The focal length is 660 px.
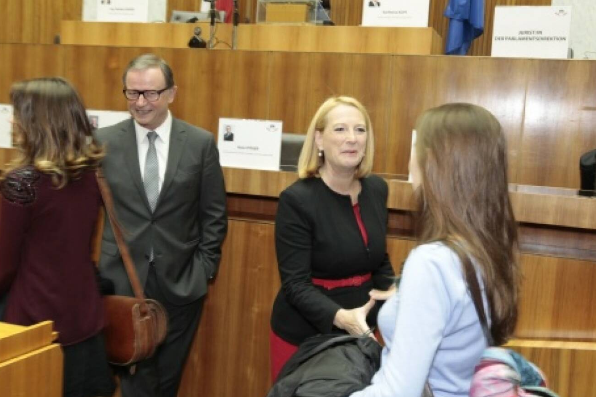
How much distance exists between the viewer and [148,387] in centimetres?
252

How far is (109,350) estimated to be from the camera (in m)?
2.00

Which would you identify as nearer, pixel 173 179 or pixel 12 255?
pixel 12 255

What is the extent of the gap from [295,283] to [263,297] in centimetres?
89

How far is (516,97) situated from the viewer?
337 centimetres

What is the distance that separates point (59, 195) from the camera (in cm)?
170

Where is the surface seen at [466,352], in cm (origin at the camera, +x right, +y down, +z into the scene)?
(31, 28, 122)

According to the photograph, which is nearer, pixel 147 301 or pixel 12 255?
pixel 12 255

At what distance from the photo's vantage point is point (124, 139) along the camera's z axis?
2449 millimetres

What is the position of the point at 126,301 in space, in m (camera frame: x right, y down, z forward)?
(-0.52, 0.31, 2.00)

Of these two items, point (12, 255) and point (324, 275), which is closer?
point (12, 255)

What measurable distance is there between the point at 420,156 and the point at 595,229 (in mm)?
1389

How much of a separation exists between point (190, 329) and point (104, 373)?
720 mm

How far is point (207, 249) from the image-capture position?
2.50 metres

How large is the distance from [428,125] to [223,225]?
139cm

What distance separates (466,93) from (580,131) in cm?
61

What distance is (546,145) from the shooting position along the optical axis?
345cm

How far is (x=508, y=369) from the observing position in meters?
1.16

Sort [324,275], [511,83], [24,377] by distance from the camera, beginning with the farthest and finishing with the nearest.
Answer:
[511,83]
[324,275]
[24,377]

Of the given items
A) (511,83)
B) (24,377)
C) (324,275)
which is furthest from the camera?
(511,83)

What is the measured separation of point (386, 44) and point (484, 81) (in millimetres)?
1121

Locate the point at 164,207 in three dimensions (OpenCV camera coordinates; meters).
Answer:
(-0.48, 0.03, 2.39)

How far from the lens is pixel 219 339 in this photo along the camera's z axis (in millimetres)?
2954
